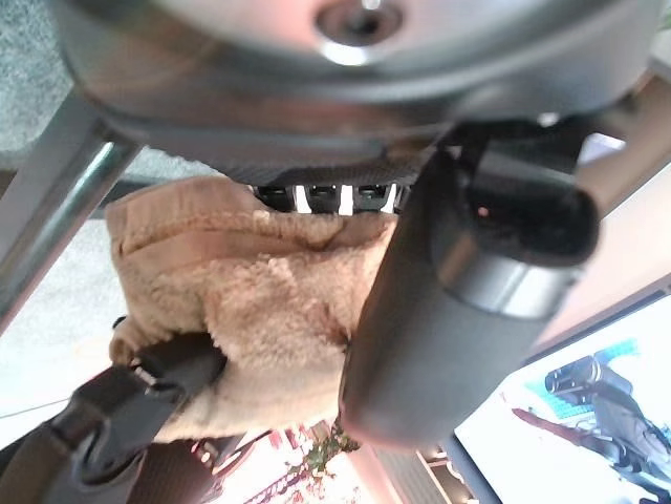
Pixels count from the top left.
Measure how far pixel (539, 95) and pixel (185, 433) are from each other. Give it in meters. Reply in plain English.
As the crow flies, pixel (539, 95) to pixel (185, 433) is 0.166 m.
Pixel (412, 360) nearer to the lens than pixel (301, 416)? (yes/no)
yes
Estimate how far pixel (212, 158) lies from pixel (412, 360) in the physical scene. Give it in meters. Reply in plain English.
The segment joining pixel (412, 360) and pixel (212, 158) has a length of 0.061 m.
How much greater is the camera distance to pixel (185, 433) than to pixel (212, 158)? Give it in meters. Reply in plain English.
How much farther pixel (185, 433) is than pixel (212, 158) from the camera: 0.071 m.
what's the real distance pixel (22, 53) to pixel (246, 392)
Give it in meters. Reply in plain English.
From pixel (22, 53) to pixel (246, 392) it is 0.620 m.
